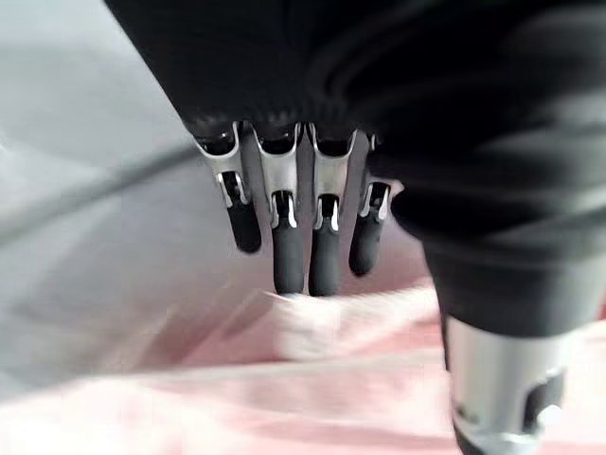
Find the depth of the spot at (39, 248). I need it in centimeters.
=> 18.7 cm
Find the depth of the spot at (399, 110). I need it in centimeters.
=> 5.8 cm
Find the depth of the spot at (228, 130). I need it in centimeters.
=> 10.1 cm
Find the depth of the spot at (69, 180). I need it in centimeters.
=> 15.5 cm
Find the depth of the spot at (575, 339). I need it in centimeters.
=> 6.9 cm
Find the depth of the spot at (39, 19). I need it in centimeters.
=> 11.4 cm
How far does the spot at (575, 339) sit from the spot at (399, 110), in centimeters?
=> 6.7 cm
